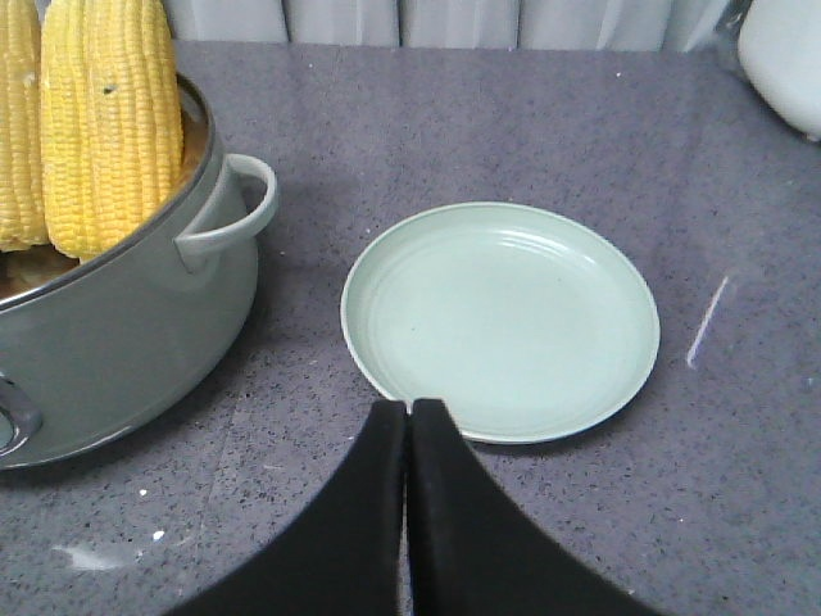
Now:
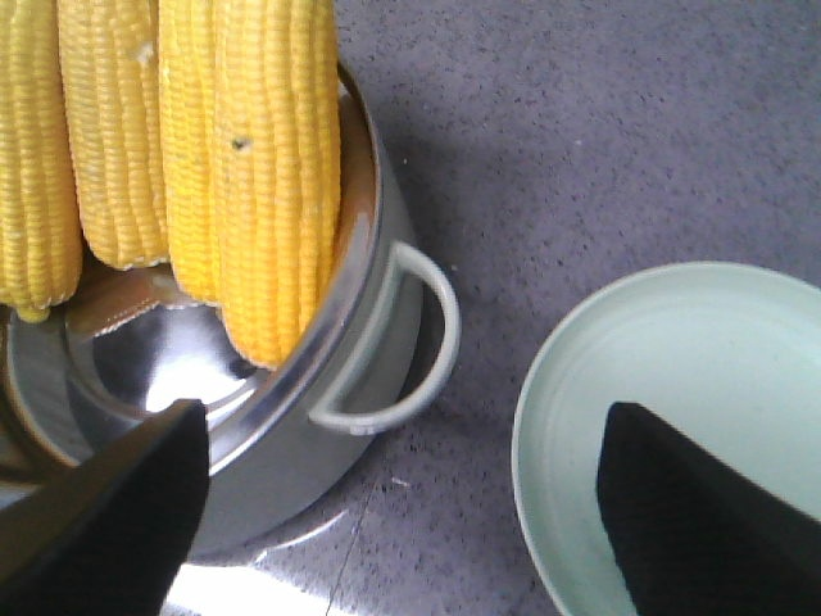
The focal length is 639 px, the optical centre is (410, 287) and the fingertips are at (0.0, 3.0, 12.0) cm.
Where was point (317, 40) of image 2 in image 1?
[159, 32]
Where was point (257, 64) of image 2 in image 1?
[119, 40]
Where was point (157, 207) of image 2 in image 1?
[34, 190]
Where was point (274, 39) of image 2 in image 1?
[131, 25]
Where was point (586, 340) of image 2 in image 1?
[386, 263]
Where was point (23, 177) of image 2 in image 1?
out of view
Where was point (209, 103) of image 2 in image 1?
[82, 89]
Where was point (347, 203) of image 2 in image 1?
[189, 142]
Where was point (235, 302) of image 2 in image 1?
[107, 209]
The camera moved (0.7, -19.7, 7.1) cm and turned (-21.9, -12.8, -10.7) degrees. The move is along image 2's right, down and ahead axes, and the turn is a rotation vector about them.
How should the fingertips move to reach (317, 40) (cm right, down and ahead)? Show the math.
Same point in image 1: (159, 32)
Lens distortion: small
With the camera's turn undone = (159, 32) rotated by (21.9, 12.8, 10.7) degrees = (354, -335)
Disparity in y = -335 − 40 = -375 px
Pixels from centre = -335 − 287 = -622 px
Depth = (focal length × move down − pixels from centre × move ahead) ÷ disparity = (639 × (-19.7) − (-622) × 7.1) ÷ (-375) = (-12588.3 − (-4416.2)) ÷ (-375) = -8172.1 ÷ (-375) = 21.8 cm
Right of the camera = (x − centre x) × depth ÷ focal length = (317 − 410) × 21.8 ÷ 639 = -3.2 cm
Down from the camera = (y − centre y) × depth ÷ focal length = (40 − 287) × 21.8 ÷ 639 = -8.4 cm
Offset = (right, down, depth) − fingertips = (-3.2, -8.4, 21.8) − (0.0, 3.0, 12.0) = (-3.2, -11.4, 9.8) cm
If I closed now, would that point be between the fingertips? no
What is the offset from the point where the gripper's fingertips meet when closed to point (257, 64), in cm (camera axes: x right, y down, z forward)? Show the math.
Same point in image 1: (119, 40)
Lens distortion: small
With the camera's turn undone = (119, 40) rotated by (21.9, 12.8, 10.7) degrees = (308, -325)
Disparity in y = -325 − 64 = -389 px
Pixels from centre = -325 − 287 = -612 px
Depth = (focal length × move down − pixels from centre × move ahead) ÷ disparity = (639 × (-19.7) − (-612) × 7.1) ÷ (-389) = (-12588.3 − (-4345.2)) ÷ (-389) = -8243.1 ÷ (-389) = 21.2 cm
Right of the camera = (x − centre x) × depth ÷ focal length = (257 − 410) × 21.2 ÷ 639 = -5.1 cm
Down from the camera = (y − centre y) × depth ÷ focal length = (64 − 287) × 21.2 ÷ 639 = -7.4 cm
Offset = (right, down, depth) − fingertips = (-5.1, -7.4, 21.2) − (0.0, 3.0, 12.0) = (-5.1, -10.4, 9.2) cm
If I closed now, would that point be between the fingertips? no
